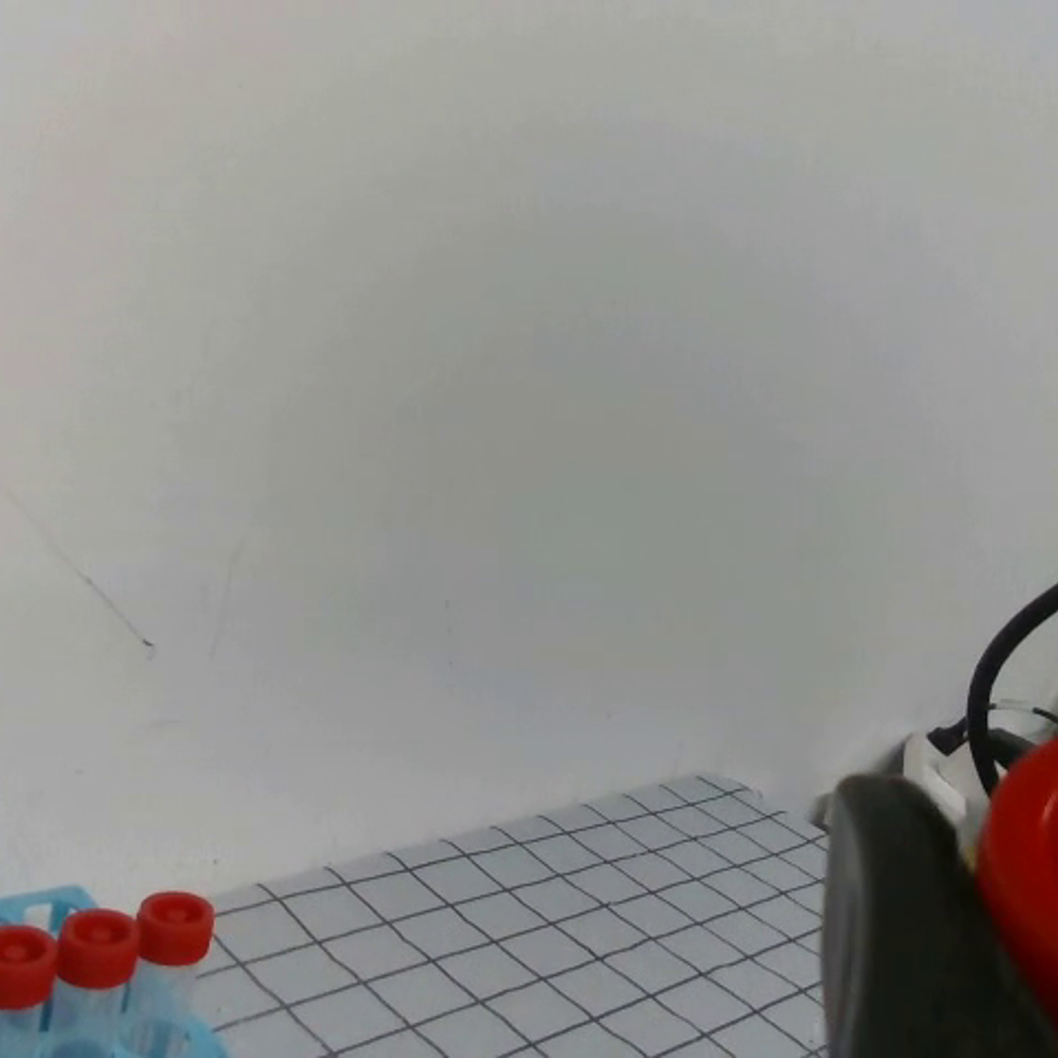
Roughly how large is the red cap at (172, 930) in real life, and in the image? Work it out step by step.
Real size ≈ 2.6 cm
Edge pixels: (139, 930), (212, 930)
Size in the image = 212 − 139 = 73 px
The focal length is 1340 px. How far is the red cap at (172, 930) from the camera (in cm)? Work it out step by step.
Distance from the camera = focal length × real size / size in the image = 1340 × 2.6 / 73 = 47.7 cm
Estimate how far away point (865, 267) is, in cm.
91.9
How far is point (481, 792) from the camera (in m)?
0.862
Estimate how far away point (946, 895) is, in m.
0.091
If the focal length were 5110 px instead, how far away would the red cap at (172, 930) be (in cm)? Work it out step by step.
Distance from the camera = focal length × real size / size in the image = 5110 × 2.6 / 73 = 182.0 cm
